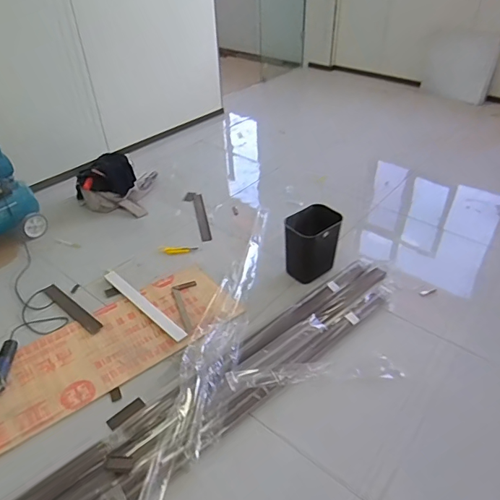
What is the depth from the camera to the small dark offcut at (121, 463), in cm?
145.0
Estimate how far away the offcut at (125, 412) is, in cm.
163.8
